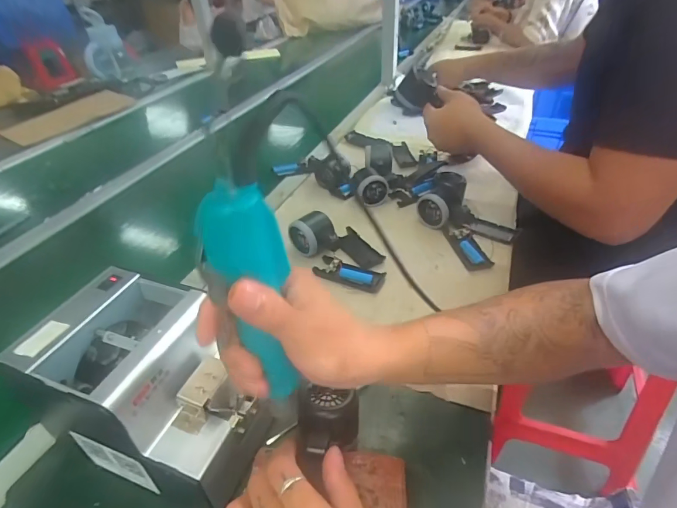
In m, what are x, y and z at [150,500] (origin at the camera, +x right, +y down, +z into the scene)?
(-0.169, 0.221, 0.365)

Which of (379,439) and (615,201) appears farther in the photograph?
(615,201)

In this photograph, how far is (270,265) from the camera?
0.249 metres

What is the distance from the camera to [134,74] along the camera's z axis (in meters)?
1.493

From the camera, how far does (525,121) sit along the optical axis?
1064mm

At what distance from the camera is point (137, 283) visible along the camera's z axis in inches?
15.40

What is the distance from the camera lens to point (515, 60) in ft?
3.155

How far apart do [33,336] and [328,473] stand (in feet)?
0.859

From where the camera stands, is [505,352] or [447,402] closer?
[505,352]

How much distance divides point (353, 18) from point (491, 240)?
1837 mm

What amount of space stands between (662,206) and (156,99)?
1.606 m

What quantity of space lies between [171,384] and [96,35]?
60.42 inches

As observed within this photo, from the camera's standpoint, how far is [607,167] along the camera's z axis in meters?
0.490

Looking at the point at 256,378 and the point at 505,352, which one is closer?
the point at 256,378

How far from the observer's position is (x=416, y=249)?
0.633 m

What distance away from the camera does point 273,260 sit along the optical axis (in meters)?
0.250

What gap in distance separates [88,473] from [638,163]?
66.3 centimetres

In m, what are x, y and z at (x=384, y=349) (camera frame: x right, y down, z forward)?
(0.034, 0.071, 0.301)

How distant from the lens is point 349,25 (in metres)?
2.066

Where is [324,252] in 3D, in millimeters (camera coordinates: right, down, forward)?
(-21, -2, 628)

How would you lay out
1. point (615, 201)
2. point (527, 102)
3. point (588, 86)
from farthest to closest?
point (527, 102), point (588, 86), point (615, 201)

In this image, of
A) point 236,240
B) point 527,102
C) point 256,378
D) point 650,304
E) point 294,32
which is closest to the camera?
point 236,240

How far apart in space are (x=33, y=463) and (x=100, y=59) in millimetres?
1459
